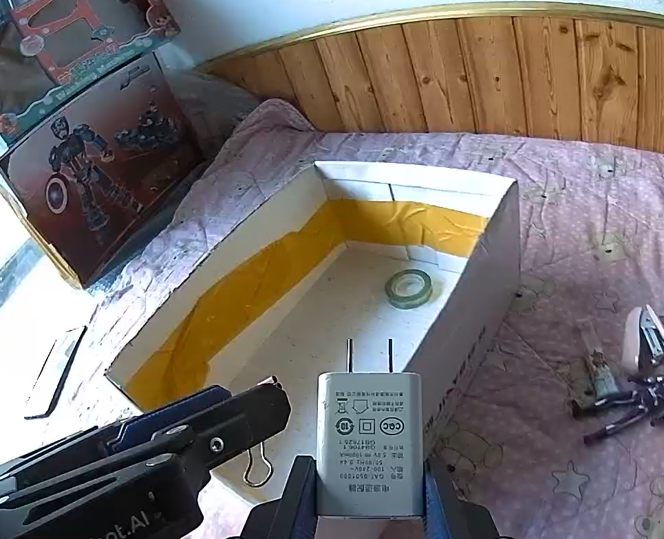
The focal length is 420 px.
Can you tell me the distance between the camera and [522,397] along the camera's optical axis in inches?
11.79

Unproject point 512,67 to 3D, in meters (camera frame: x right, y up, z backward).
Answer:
(0.265, 0.329, -0.563)

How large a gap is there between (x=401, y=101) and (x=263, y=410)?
0.696 m

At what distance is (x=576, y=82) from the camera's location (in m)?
0.516

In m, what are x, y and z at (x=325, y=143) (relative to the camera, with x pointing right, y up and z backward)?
(-0.017, 0.253, -0.819)

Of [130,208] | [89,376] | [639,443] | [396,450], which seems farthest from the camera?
[130,208]

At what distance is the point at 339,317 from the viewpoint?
43.3 cm

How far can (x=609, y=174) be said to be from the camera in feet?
1.607

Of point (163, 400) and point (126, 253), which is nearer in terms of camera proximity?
point (163, 400)

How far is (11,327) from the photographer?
2.606ft

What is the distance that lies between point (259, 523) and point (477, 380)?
11.15 inches

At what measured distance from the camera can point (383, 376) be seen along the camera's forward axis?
0.117 metres

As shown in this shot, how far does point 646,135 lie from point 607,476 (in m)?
0.530

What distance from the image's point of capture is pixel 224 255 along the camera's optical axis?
1.265ft

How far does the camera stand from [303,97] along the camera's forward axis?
2.721ft

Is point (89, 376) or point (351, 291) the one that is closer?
point (351, 291)

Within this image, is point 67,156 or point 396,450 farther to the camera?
point 67,156

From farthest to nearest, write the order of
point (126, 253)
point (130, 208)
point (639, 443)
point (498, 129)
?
point (130, 208)
point (126, 253)
point (498, 129)
point (639, 443)

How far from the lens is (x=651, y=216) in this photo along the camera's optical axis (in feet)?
1.331

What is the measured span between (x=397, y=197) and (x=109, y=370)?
30.7 cm

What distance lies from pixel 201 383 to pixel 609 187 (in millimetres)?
546

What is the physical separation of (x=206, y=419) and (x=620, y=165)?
616mm

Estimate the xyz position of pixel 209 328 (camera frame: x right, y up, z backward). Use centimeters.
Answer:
(-11.6, -5.2, -38.5)
